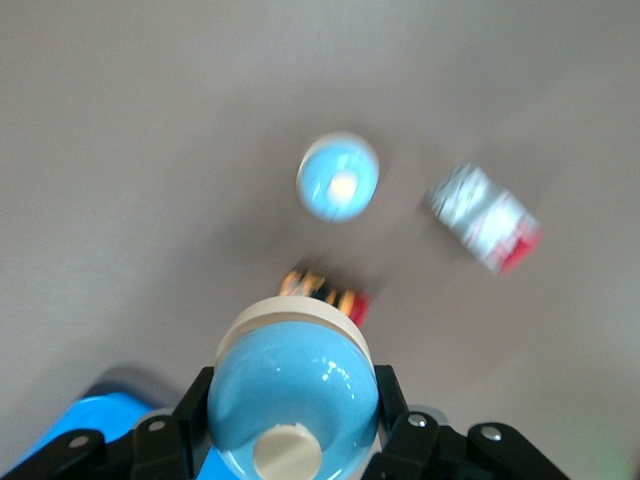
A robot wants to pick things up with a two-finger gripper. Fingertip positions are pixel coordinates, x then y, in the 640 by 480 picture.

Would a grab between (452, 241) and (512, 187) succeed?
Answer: Yes

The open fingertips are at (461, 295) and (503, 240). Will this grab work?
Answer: No

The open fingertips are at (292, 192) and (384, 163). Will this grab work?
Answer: Yes

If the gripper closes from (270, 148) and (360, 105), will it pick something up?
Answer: No

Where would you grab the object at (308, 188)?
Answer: [[289, 190], [385, 160]]

